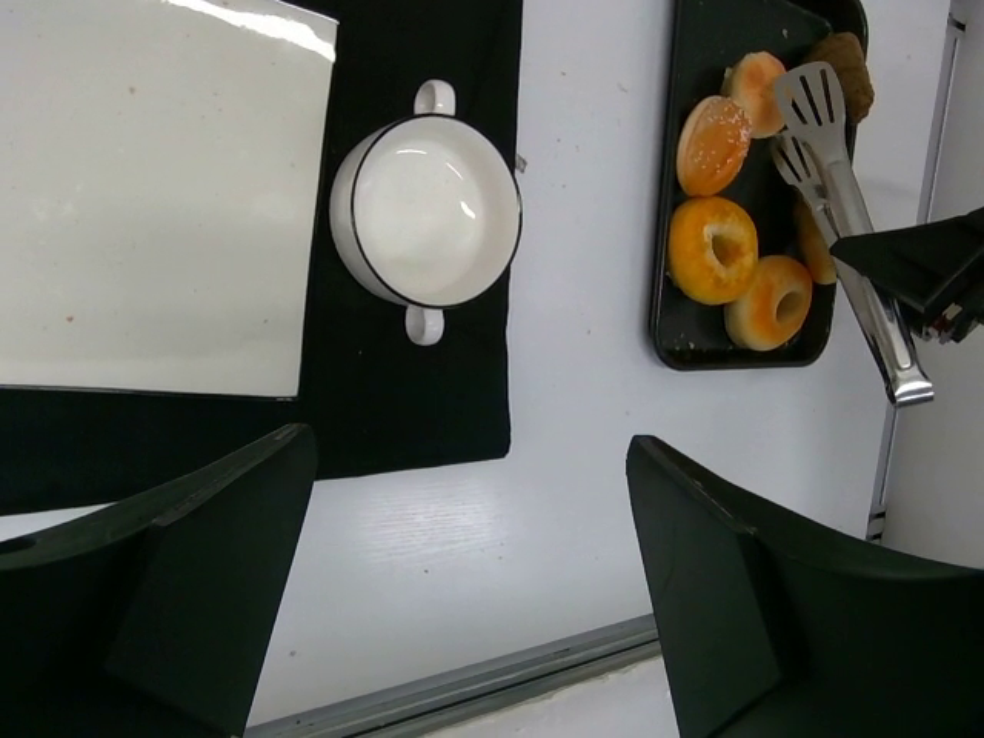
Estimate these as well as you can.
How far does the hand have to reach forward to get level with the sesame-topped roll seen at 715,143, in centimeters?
34 cm.
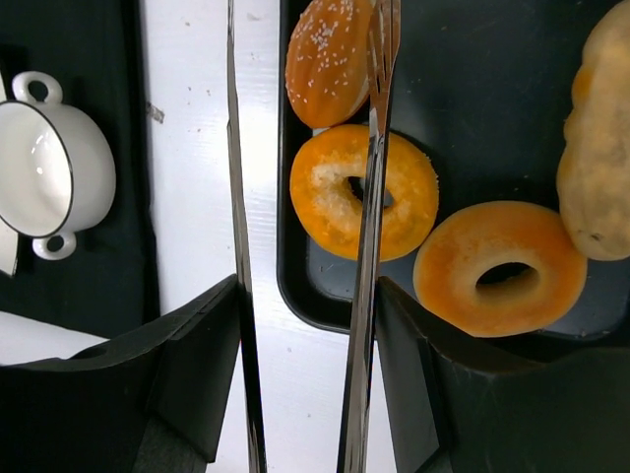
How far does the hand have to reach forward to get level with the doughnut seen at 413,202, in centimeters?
8 cm.
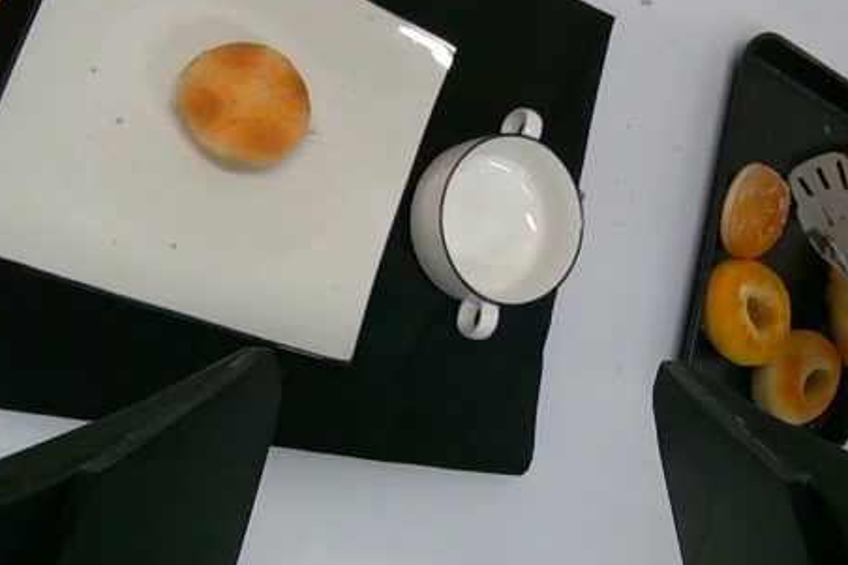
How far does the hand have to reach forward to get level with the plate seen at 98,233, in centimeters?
18 cm.
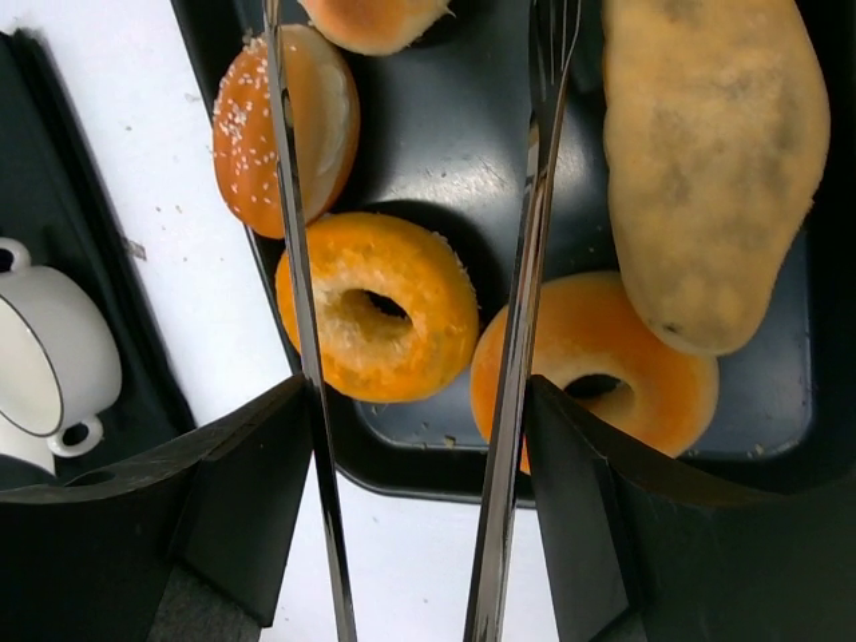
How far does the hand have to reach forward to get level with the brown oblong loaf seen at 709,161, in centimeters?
4 cm.
